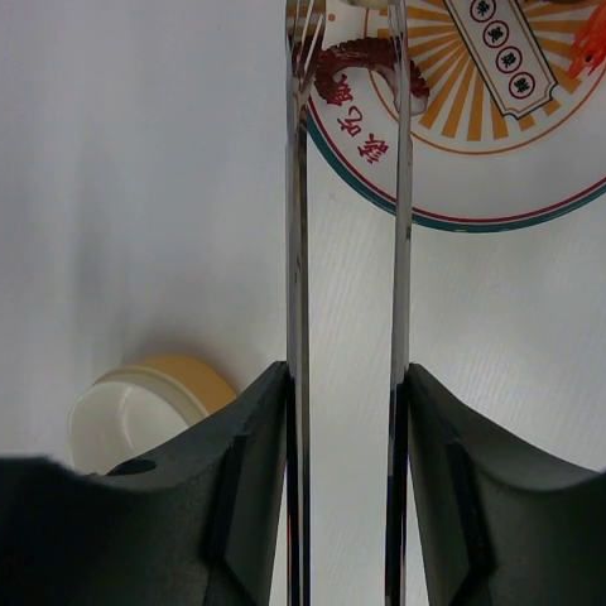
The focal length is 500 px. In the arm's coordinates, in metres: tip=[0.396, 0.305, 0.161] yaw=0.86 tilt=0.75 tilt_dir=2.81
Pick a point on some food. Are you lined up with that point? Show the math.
Food: pixel (374, 53)
Going straight down, the gripper lands at: (431, 297)
Offset right in the picture ≈ -0.029 m
Offset up in the picture ≈ 0.128 m
Picture right, in the arm's axes = (cos(yaw), sin(yaw)) = (cos(0.86), sin(0.86)) = (0.652, 0.758)
Picture up, in the arm's axes = (-sin(yaw), cos(yaw)) = (-0.758, 0.652)
Move = offset right · picture right + offset up · picture up = -0.029 · (0.652, 0.758) + 0.128 · (-0.758, 0.652) = (-0.116, 0.061) m
Target = tip + move = (0.396, 0.305) + (-0.116, 0.061) = (0.280, 0.366) m
Distance to move = √((-0.116)² + 0.061²) = 0.131 m
Lined up (within 0.02 m)? 0.131 ≥ 0.02, so no
